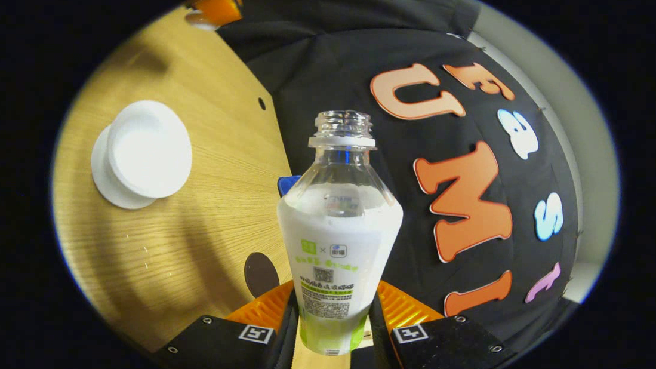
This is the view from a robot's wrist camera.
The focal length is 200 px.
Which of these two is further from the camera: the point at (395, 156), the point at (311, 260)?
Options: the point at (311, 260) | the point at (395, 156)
the point at (395, 156)
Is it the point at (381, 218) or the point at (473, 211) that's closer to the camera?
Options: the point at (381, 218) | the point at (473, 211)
the point at (381, 218)
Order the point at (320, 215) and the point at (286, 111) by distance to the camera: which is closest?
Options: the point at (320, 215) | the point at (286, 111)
the point at (320, 215)
